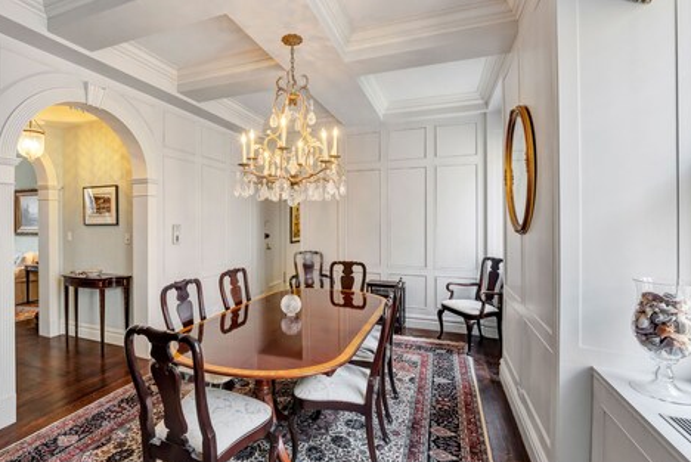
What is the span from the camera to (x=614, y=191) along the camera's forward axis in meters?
1.67

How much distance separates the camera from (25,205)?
603 centimetres

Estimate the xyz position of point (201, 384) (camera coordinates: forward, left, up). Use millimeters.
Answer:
(1351, 583, -615)

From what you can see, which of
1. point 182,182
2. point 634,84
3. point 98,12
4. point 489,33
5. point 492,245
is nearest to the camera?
point 634,84

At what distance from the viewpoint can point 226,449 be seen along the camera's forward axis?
1488 mm

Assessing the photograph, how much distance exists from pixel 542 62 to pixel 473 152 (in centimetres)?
278

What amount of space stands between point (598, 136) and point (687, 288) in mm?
694

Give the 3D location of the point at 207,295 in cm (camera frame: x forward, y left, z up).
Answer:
(437, 180, -84)

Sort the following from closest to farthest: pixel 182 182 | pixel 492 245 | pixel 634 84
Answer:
pixel 634 84
pixel 182 182
pixel 492 245

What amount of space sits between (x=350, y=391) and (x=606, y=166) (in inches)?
66.0

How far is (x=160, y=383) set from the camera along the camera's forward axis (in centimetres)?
138

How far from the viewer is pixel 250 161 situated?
8.03 feet

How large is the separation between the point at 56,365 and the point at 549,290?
13.8ft

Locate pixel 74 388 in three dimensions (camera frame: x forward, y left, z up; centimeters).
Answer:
(275, 230, -134)

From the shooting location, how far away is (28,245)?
611cm

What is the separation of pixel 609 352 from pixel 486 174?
3.31 meters

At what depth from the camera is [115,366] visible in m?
3.22

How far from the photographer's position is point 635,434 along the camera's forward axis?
140 cm

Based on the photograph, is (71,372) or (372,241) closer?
(71,372)

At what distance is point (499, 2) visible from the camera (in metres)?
2.56

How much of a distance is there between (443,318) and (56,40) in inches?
192

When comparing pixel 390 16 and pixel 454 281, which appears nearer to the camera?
pixel 390 16

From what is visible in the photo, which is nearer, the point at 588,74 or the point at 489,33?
the point at 588,74
